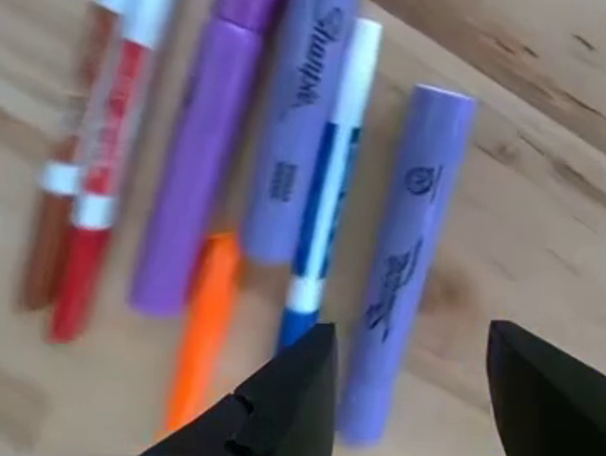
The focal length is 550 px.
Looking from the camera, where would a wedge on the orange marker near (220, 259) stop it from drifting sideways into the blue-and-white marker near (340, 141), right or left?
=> right
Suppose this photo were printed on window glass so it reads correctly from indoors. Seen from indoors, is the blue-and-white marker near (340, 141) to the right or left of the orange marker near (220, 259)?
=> right
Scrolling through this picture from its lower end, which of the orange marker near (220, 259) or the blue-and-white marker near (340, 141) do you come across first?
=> the orange marker
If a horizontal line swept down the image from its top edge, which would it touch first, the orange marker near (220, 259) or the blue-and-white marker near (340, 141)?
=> the blue-and-white marker
